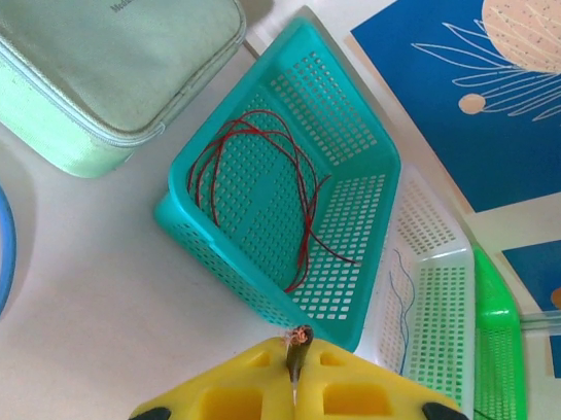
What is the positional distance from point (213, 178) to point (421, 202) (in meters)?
0.386

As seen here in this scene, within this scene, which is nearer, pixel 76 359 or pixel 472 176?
pixel 76 359

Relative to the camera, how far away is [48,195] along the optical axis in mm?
340

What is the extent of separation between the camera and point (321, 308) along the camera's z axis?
462mm

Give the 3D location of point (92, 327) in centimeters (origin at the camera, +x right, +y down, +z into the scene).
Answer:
(-15.6, 9.8, 33.7)

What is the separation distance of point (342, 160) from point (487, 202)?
0.295 m

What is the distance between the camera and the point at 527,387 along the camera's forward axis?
0.876m

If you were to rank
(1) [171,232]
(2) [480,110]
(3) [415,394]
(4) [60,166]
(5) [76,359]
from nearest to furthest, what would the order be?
(3) [415,394] < (5) [76,359] < (4) [60,166] < (1) [171,232] < (2) [480,110]

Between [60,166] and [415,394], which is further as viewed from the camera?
[60,166]

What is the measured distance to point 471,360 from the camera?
607mm

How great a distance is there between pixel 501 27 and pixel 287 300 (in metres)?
0.430

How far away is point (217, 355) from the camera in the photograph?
1.364 feet

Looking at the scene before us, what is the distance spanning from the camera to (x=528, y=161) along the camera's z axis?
24.68 inches

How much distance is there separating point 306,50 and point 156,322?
15.15 inches

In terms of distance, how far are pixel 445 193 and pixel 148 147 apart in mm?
533

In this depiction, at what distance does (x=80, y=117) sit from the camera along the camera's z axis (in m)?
0.286

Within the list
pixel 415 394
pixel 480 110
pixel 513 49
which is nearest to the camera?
pixel 415 394

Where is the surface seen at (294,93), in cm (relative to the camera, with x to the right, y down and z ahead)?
(2.1, -16.7, 58.0)

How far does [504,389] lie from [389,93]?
2.038 ft

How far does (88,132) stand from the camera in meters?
0.295

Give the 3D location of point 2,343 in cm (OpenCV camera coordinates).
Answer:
(-19.9, 9.5, 29.1)

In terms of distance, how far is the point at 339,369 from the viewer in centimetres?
7.6
